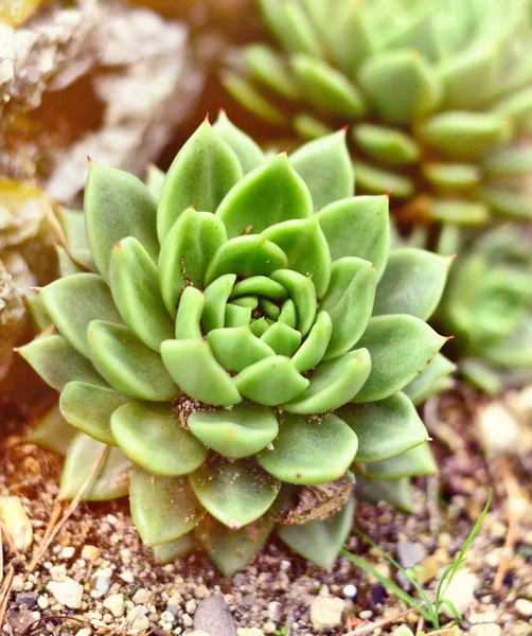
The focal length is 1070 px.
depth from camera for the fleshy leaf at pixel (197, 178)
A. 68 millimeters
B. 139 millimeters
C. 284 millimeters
C
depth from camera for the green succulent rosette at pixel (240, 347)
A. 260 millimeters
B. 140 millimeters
A
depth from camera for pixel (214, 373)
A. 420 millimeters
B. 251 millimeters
B
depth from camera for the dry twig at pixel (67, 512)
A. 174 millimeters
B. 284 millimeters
B
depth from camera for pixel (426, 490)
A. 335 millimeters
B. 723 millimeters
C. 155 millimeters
A
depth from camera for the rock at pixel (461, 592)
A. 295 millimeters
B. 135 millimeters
A
